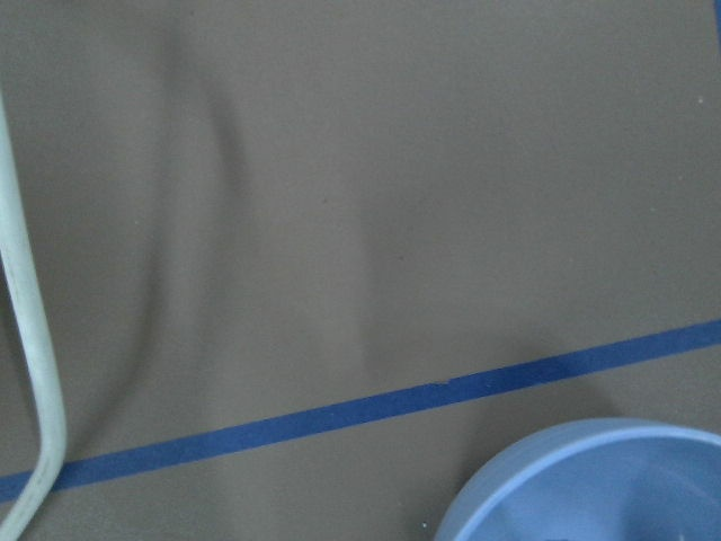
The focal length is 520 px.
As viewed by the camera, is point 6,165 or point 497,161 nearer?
point 6,165

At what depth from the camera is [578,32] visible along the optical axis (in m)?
0.19

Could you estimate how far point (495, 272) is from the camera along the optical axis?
0.20 metres

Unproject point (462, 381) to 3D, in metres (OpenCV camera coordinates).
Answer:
(0.039, 0.042, 0.201)

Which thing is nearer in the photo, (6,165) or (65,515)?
(6,165)

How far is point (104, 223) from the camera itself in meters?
0.19

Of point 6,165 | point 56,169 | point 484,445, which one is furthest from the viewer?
point 484,445

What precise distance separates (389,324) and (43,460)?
0.12m

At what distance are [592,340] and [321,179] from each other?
0.12m

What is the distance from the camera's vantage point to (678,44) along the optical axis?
7.67 inches

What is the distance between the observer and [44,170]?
184 mm

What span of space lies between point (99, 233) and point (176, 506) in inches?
4.18

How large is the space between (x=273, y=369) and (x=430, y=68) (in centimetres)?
12.5

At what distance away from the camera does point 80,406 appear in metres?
0.19

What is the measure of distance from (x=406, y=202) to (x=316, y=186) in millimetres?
34

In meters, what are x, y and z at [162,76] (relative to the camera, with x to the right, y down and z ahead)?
(-0.070, -0.069, 0.184)

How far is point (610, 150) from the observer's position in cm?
19.7

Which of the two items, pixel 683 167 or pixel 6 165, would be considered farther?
pixel 683 167

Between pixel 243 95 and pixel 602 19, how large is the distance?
134 mm

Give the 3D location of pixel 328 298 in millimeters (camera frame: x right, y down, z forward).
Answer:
(-12, 9, 195)

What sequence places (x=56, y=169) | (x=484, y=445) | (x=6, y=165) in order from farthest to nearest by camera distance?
(x=484, y=445) → (x=56, y=169) → (x=6, y=165)

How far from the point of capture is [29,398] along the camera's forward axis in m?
0.19

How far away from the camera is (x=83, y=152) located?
185 mm
